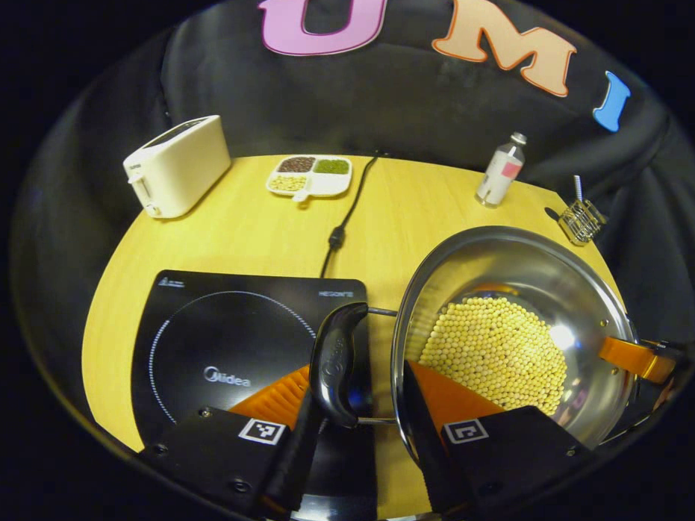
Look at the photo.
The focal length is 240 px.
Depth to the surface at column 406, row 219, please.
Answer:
38.5 cm
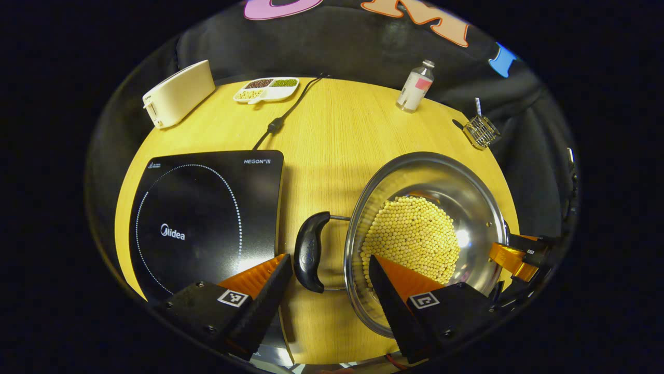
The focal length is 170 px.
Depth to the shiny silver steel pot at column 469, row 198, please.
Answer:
19.1 cm
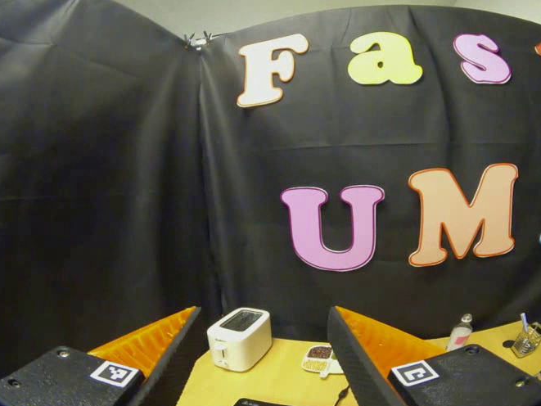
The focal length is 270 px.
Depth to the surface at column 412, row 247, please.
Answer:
64.8 cm
